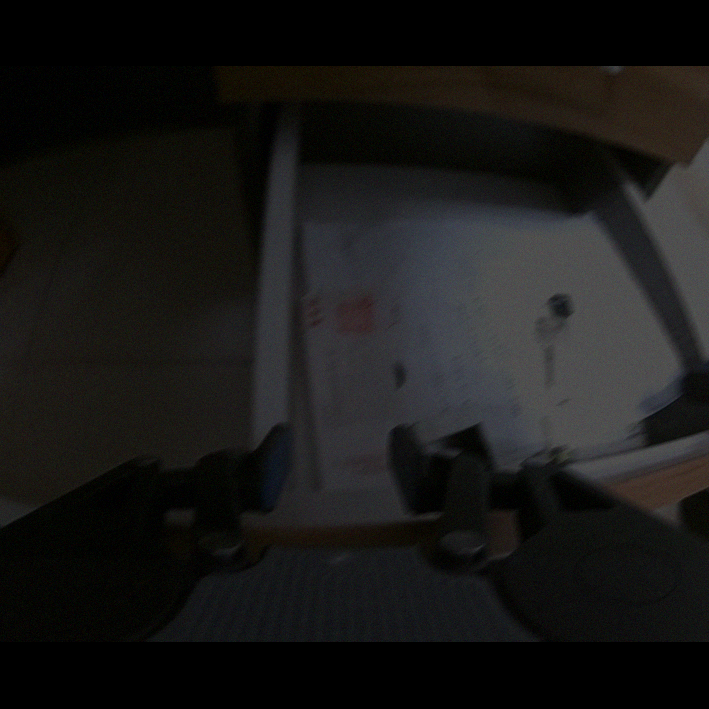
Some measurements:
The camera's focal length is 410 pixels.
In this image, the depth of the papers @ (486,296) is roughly 327 mm.
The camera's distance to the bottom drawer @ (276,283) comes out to 208 mm.
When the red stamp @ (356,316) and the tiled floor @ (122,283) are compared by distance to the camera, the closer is the red stamp.
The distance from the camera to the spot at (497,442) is 275 mm.
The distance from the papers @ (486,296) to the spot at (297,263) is 157 mm.
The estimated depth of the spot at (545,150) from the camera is 364 mm.
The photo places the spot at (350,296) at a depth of 307 mm.
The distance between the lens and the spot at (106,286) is 443 mm.
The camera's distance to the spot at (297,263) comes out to 315 mm.
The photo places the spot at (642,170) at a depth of 288 mm.
